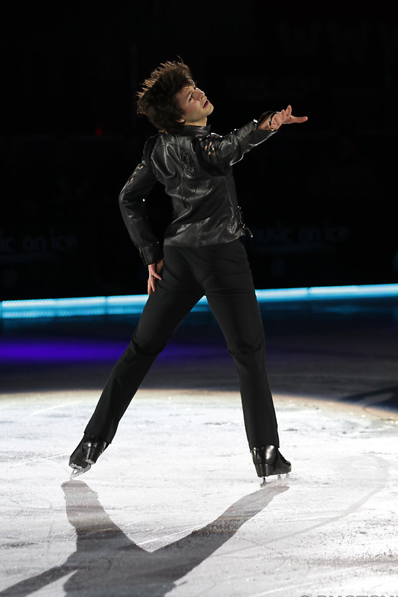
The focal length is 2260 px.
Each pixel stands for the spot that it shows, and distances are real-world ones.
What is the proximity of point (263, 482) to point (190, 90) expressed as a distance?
1764 mm

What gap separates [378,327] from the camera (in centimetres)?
2300

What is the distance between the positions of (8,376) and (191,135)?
291 inches

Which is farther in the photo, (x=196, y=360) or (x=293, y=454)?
(x=196, y=360)

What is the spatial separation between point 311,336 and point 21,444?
999 centimetres

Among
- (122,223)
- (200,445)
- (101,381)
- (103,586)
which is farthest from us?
(122,223)

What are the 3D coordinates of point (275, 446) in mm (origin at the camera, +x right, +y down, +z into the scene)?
(337, 653, 10021)

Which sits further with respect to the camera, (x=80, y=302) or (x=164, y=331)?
(x=80, y=302)

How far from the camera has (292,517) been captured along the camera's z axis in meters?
8.83

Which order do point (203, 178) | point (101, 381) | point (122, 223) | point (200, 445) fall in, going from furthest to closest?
point (122, 223) > point (101, 381) > point (200, 445) > point (203, 178)

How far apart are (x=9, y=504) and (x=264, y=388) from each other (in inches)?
53.9

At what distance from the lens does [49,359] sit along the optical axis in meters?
18.9

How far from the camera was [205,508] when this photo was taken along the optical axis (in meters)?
9.17

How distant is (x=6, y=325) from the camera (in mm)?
24460

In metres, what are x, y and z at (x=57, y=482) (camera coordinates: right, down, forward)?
(-0.63, 0.82, 10.12)

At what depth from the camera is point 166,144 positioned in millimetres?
10019

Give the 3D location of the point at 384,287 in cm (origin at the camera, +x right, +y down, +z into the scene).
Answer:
(259, -15, 3170)

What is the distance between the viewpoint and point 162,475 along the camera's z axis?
10379mm

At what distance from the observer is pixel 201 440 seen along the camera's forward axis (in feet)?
39.4

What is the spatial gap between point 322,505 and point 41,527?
123 centimetres

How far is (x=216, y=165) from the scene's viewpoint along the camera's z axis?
9.66m

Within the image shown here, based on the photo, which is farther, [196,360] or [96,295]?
[96,295]

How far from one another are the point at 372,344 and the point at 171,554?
12593 millimetres
